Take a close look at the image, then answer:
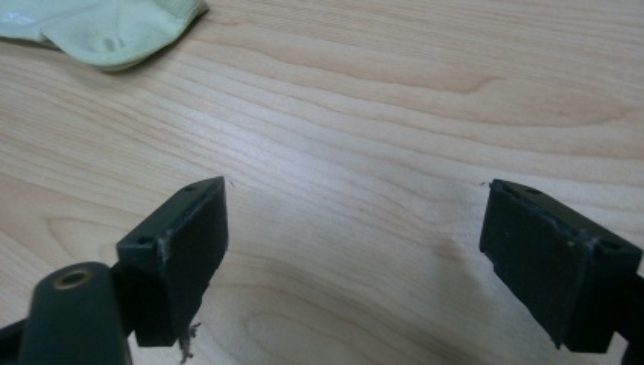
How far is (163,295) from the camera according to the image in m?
0.07

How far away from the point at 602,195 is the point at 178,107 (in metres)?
0.18

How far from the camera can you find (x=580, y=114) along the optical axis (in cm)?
13.5

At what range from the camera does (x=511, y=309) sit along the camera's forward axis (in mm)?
105

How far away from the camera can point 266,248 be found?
0.12m

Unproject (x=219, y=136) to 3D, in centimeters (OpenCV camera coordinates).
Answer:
(-4.6, -2.1, 14.7)

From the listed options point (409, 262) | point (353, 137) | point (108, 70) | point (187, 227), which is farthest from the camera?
point (108, 70)

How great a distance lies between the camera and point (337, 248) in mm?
120

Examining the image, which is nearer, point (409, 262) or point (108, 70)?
point (409, 262)

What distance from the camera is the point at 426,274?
11.3cm

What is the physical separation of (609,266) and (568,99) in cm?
10.6

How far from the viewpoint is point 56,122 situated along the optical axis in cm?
16.3

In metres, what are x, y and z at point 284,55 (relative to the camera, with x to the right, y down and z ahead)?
(-0.018, -0.064, 0.166)

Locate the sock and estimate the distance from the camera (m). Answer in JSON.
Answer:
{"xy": [107, 26], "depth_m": 0.179}

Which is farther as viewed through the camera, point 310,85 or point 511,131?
point 310,85

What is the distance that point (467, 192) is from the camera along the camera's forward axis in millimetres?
125

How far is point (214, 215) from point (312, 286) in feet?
0.15
